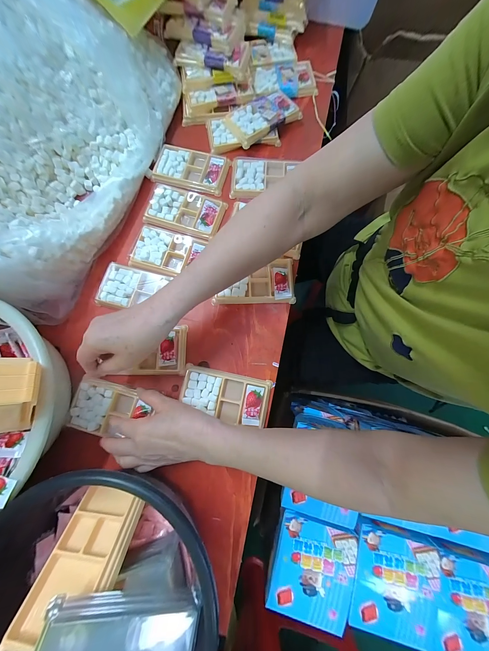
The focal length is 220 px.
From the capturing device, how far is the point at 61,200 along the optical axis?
1.278 ft

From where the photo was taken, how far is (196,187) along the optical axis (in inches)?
15.66

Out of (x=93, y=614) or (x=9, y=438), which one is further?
(x=9, y=438)

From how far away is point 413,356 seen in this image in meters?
0.255

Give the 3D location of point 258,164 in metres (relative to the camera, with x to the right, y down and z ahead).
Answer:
(0.027, -0.304, 0.406)

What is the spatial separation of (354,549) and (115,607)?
1.415 feet

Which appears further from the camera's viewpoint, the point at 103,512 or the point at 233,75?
the point at 233,75

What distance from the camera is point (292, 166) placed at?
407mm

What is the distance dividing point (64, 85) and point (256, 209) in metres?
0.412

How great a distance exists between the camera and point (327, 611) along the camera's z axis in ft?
1.343

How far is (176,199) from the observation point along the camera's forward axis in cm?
39.6

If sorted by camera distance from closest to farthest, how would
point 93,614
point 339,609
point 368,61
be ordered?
1. point 93,614
2. point 339,609
3. point 368,61

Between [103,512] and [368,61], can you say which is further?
[368,61]

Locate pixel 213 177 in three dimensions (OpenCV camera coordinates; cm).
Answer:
(-5.8, -27.6, 40.1)

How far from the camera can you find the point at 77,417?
33.0 centimetres

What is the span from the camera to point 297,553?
42.3 cm

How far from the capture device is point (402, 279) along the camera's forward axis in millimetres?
265

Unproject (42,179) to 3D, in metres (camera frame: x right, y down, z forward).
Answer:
(-0.359, -0.262, 0.379)

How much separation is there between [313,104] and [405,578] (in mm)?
934

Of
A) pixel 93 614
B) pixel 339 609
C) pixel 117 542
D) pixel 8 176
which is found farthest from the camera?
pixel 339 609

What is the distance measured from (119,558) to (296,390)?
1.704 ft

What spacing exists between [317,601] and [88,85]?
3.307 ft

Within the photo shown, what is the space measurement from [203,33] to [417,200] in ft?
1.694
